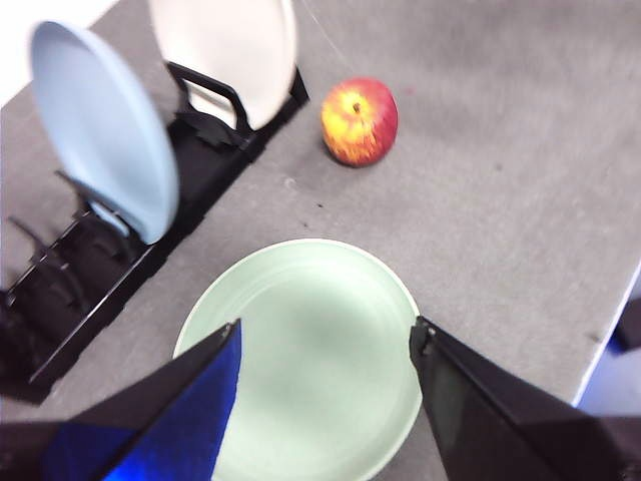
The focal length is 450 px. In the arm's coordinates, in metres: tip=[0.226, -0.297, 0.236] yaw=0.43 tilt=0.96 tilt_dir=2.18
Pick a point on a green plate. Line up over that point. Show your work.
Green plate: pixel (326, 410)
Spot straight below the gripper: (411, 453)
Offset right in the picture: about -0.059 m
Offset up in the picture: about 0.029 m
Picture right, in the arm's axes = (cos(yaw), sin(yaw)) = (cos(0.43), sin(0.43)) = (0.909, 0.417)
Picture up, in the arm's axes = (-sin(yaw), cos(yaw)) = (-0.417, 0.909)
Move = offset right * picture right + offset up * picture up = -0.059 * (0.909, 0.417) + 0.029 * (-0.417, 0.909) = (-0.066, 0.002) m
Target = tip + move = (0.226, -0.297) + (-0.066, 0.002) = (0.160, -0.295) m
Distance to move = sqrt((-0.066)^2 + 0.002^2) = 0.066 m
Lined up before moving (within 0.02 m)? 0.066 >= 0.02, so no
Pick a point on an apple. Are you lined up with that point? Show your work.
Apple: pixel (359, 114)
Spot straight below the gripper: (411, 453)
Offset right in the picture: about -0.009 m
Offset up in the picture: about 0.255 m
Picture right, in the arm's axes = (cos(yaw), sin(yaw)) = (cos(0.43), sin(0.43)) = (0.909, 0.417)
Picture up, in the arm's axes = (-sin(yaw), cos(yaw)) = (-0.417, 0.909)
Move = offset right * picture right + offset up * picture up = -0.009 * (0.909, 0.417) + 0.255 * (-0.417, 0.909) = (-0.115, 0.228) m
Target = tip + move = (0.226, -0.297) + (-0.115, 0.228) = (0.111, -0.069) m
Distance to move = sqrt((-0.115)^2 + 0.228^2) = 0.255 m
Lined up (within 0.02 m)? 0.255 >= 0.02, so no
